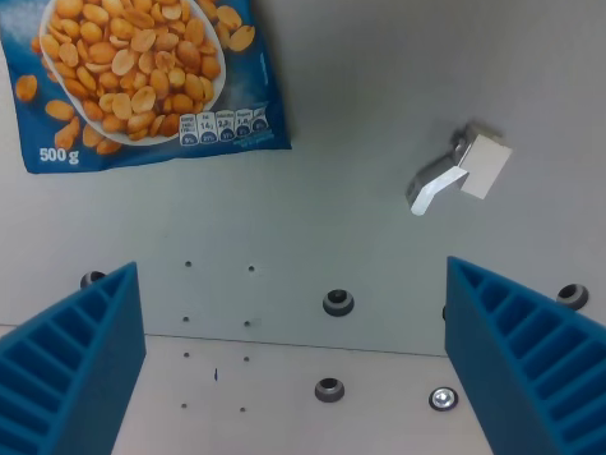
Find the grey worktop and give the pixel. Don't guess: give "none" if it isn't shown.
(384, 203)

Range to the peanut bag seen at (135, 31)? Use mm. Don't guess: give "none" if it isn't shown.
~360 millimetres

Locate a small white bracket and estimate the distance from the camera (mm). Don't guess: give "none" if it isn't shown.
(463, 165), 400 millimetres

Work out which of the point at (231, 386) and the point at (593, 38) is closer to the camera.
the point at (593, 38)

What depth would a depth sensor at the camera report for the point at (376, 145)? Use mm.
~414 millimetres

